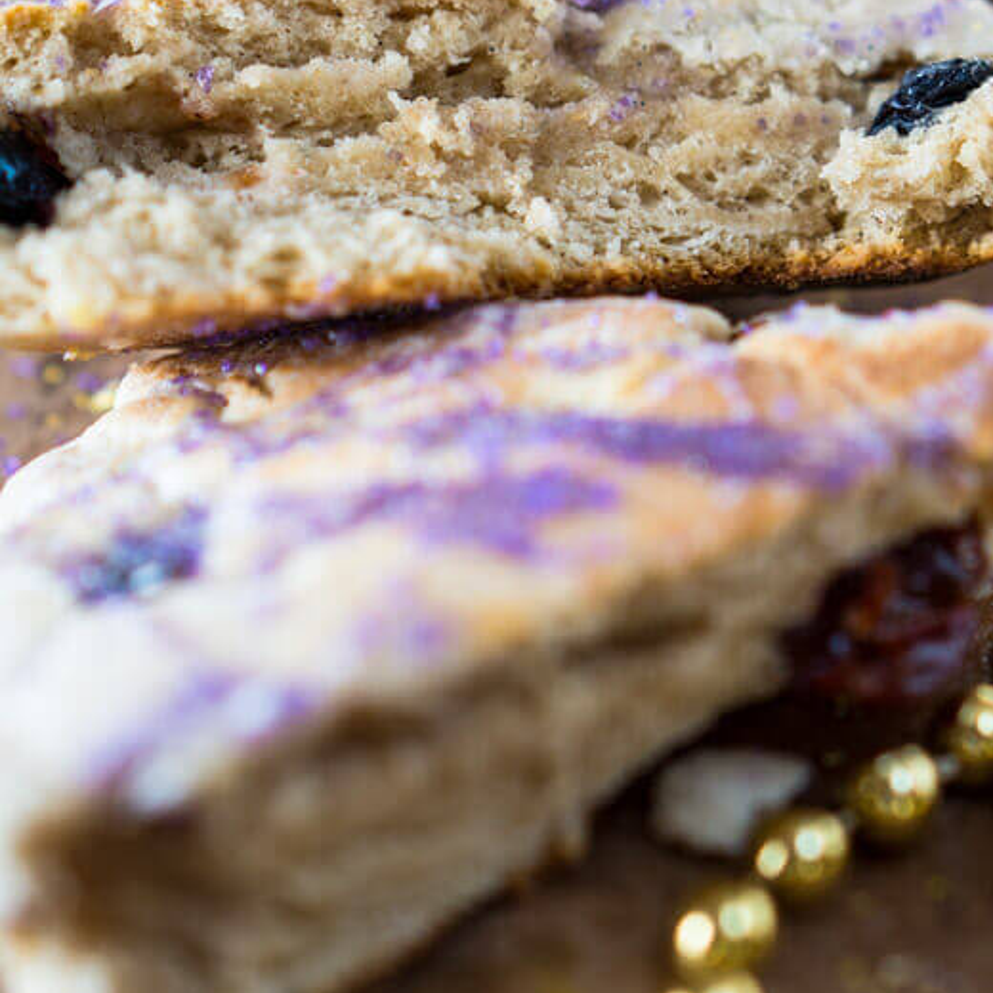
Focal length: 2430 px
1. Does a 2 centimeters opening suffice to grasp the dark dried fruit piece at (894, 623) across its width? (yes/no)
yes
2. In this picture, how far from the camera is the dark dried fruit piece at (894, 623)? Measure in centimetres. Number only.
15.2
